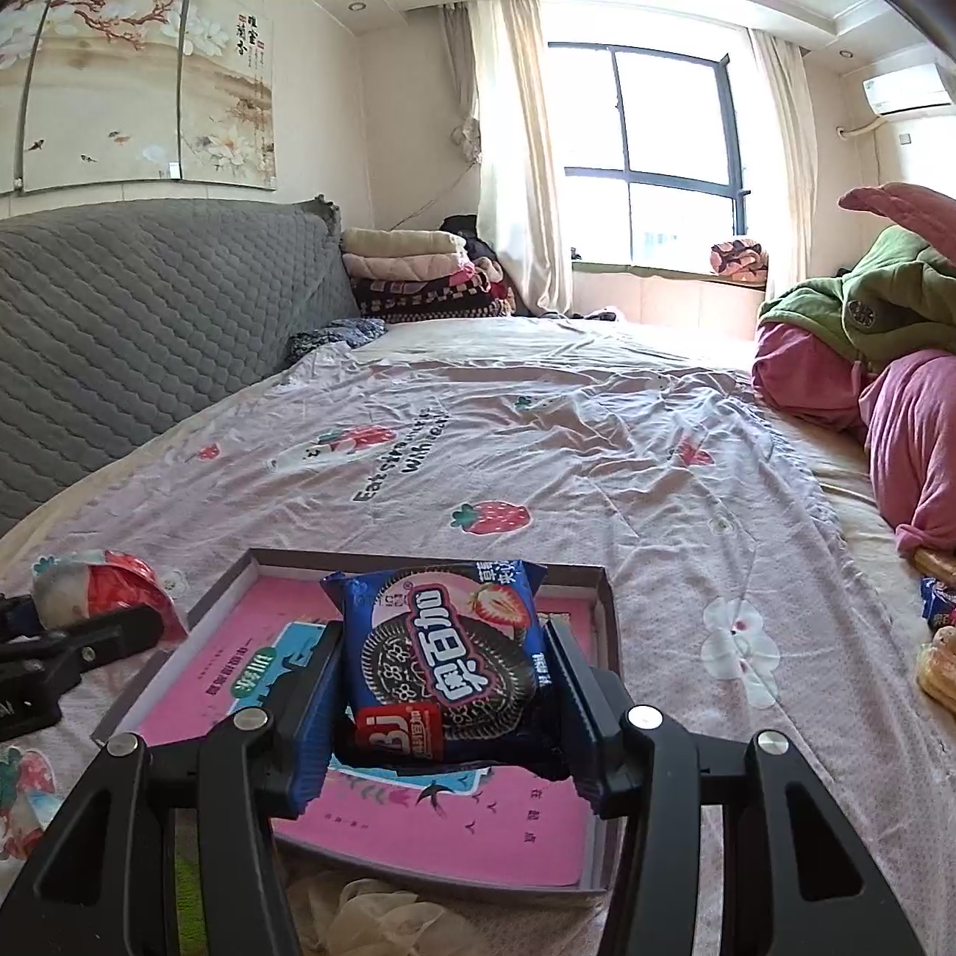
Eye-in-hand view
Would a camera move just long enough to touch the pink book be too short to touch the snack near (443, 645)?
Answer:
No
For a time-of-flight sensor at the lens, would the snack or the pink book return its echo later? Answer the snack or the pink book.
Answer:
The pink book
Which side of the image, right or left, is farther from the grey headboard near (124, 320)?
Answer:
Right
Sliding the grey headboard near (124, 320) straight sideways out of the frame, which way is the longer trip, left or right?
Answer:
Right
